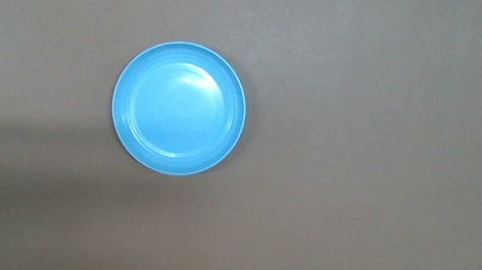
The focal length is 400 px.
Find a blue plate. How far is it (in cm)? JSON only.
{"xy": [179, 102], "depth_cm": 59.9}
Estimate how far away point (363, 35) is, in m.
0.578
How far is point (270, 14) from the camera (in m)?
0.579
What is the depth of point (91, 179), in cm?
62.6
